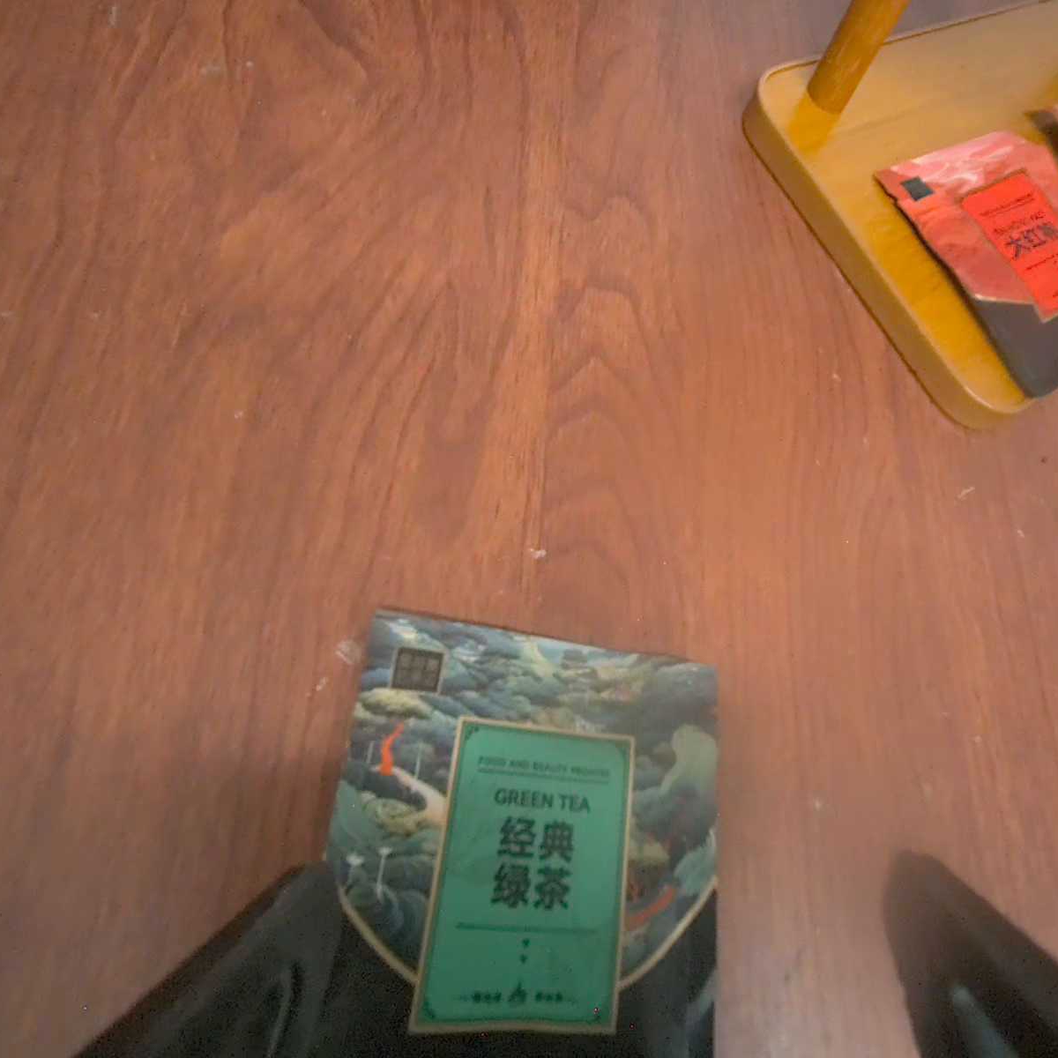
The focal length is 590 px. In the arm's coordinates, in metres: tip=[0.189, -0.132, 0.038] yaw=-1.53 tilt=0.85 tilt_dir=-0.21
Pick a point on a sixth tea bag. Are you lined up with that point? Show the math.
Sixth tea bag: pixel (525, 824)
Going straight down, the gripper lands at: (579, 856)
Offset right in the image ~ -0.011 m
Offset up in the image ~ 0.005 m
Image right, in the arm's axes = (cos(yaw), sin(yaw)) = (cos(-1.53), sin(-1.53)) = (0.041, -0.999)
Image up, in the arm's axes = (-sin(yaw), cos(yaw)) = (0.999, 0.041)
Move = offset right * image right + offset up * image up = -0.011 * (0.041, -0.999) + 0.005 * (0.999, 0.041) = (0.005, 0.011) m
Goal = tip + move = (0.189, -0.132) + (0.005, 0.011) = (0.194, -0.121) m
Distance to move = sqrt(0.005**2 + 0.011**2) = 0.012 m
Lined up (within 0.02 m)? 0.012 < 0.02, so yes
